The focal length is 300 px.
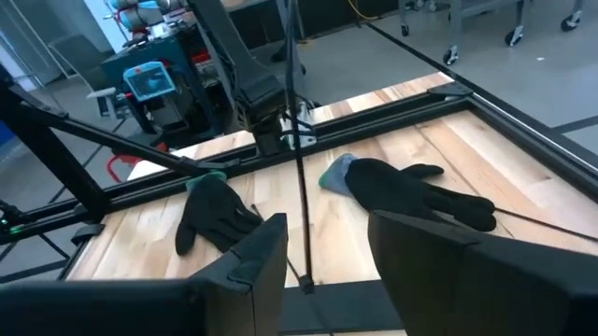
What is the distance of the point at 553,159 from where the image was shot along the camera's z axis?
38.2 centimetres

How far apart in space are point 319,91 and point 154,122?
146.1cm

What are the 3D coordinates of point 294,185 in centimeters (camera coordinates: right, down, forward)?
(-0.9, 2.5, 50.2)

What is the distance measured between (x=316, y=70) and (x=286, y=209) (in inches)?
119.68

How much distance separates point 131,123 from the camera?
324.5 cm

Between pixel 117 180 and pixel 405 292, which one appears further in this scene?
pixel 117 180

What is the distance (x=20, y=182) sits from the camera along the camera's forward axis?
9.499 feet

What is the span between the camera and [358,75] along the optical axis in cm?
289.8

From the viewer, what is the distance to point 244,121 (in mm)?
512

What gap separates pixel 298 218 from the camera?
1.442 feet

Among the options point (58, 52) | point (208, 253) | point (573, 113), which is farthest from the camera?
point (58, 52)

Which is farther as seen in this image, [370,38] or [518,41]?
[370,38]

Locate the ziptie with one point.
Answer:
(303,194)

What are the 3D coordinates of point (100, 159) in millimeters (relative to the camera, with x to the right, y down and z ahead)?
(-1939, -107, 2907)

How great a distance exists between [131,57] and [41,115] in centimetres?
192.1

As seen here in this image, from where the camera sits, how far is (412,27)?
352.5cm

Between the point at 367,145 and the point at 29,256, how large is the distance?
8.165 ft

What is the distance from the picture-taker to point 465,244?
6.1 centimetres
